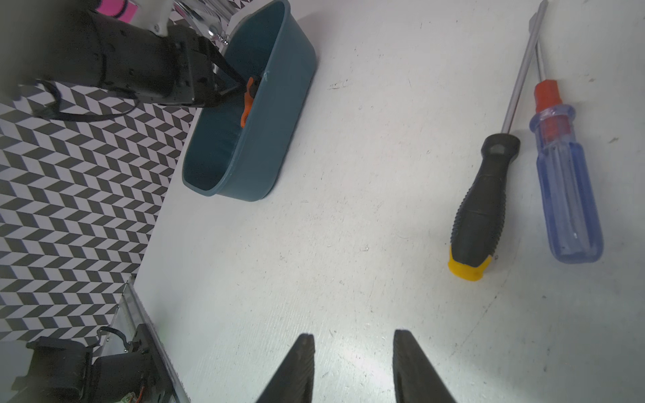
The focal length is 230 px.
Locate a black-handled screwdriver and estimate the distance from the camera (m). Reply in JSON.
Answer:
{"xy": [477, 205], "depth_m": 0.133}

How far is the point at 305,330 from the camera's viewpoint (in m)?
0.208

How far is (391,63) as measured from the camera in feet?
0.751

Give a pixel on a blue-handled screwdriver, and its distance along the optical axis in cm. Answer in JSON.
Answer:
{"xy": [565, 195], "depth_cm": 11.4}

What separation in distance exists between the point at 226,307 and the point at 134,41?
0.280 metres

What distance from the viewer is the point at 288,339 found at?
21.8 centimetres

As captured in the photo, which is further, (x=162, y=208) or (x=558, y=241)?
(x=162, y=208)

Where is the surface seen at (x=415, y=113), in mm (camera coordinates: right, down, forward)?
(69, -79, 198)

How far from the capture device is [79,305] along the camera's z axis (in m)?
0.488

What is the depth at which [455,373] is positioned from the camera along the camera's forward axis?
0.448 ft

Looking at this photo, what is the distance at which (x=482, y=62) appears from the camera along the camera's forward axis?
17.5cm

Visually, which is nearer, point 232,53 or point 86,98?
point 232,53

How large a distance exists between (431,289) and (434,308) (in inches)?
0.43

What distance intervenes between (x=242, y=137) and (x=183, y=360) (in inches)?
11.92

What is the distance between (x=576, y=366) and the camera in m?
0.110

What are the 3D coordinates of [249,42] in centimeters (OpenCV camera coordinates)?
(-13.6, -24.4, 35.1)

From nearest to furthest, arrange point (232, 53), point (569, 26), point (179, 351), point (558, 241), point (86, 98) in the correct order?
point (558, 241), point (569, 26), point (179, 351), point (232, 53), point (86, 98)

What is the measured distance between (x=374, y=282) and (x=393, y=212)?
0.055 meters

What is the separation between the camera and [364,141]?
0.732ft
